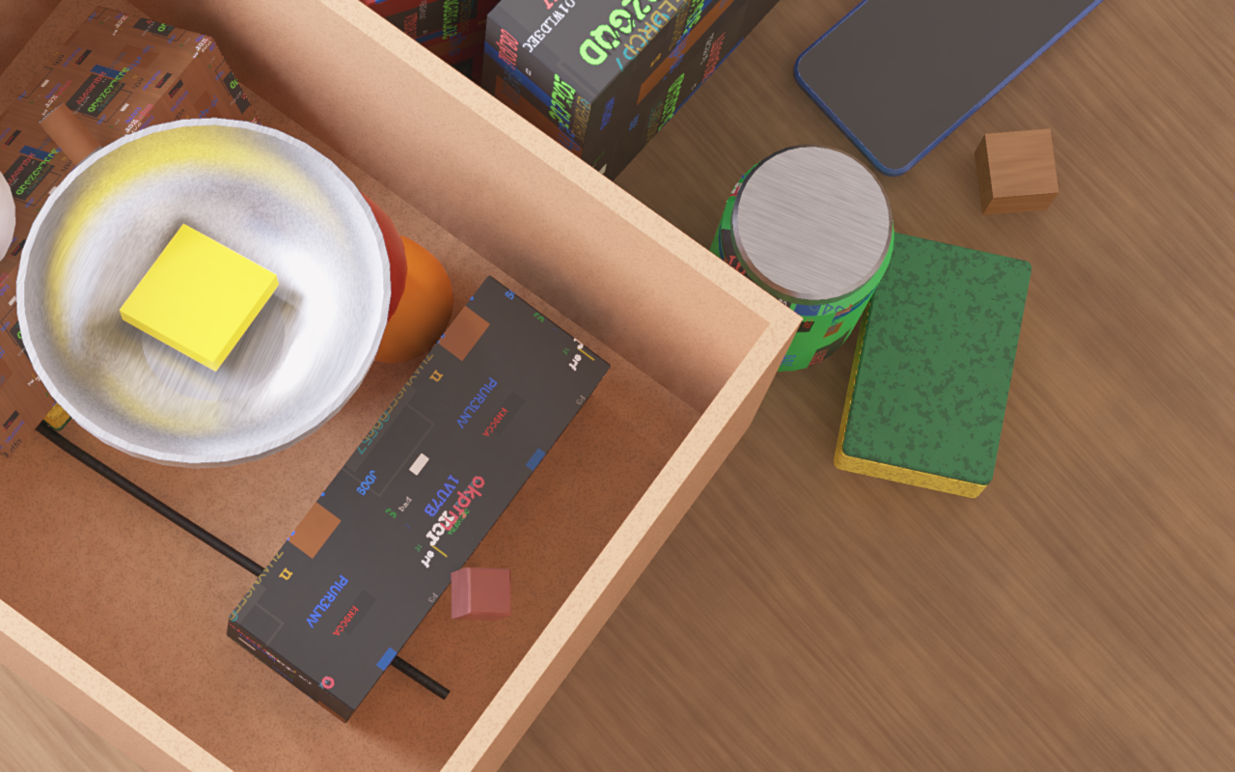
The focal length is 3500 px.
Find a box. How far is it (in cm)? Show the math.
Position in the image: (416, 499)
Opposite edges: (281, 677), (549, 320)
Size in pixels = sqrt((549 - 281)**2 + (677 - 320)**2) = 446 px
Real size ~ 20.2 cm
Distance from the camera = focal length * real size / size in pixels = 3500 * 20.2 / 446 = 158.5 cm
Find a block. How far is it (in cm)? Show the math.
Position in the image: (480, 593)
Opposite edges: (452, 593), (510, 593)
Size in pixels = 510 - 452 = 58 px
Real size ~ 2.6 cm
Distance from the camera = focal length * real size / size in pixels = 3500 * 2.6 / 58 = 156.9 cm
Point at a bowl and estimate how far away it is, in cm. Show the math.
Position in the image: (251, 217)
Opposite edges: (76, 420), (333, 163)
Size in pixels = sqrt((333 - 76)**2 + (420 - 163)**2) = 363 px
Real size ~ 15.7 cm
Distance from the camera = focal length * real size / size in pixels = 3500 * 15.7 / 363 = 151.4 cm
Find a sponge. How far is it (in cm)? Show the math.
Position in the image: (934, 367)
Opposite edges: (910, 483), (957, 246)
Size in pixels = sqrt((957 - 910)**2 + (483 - 246)**2) = 242 px
Real size ~ 11.5 cm
Distance from the camera = focal length * real size / size in pixels = 3500 * 11.5 / 242 = 166.3 cm
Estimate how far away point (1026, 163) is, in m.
1.679
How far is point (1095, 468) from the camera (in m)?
1.682
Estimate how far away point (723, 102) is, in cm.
170.9
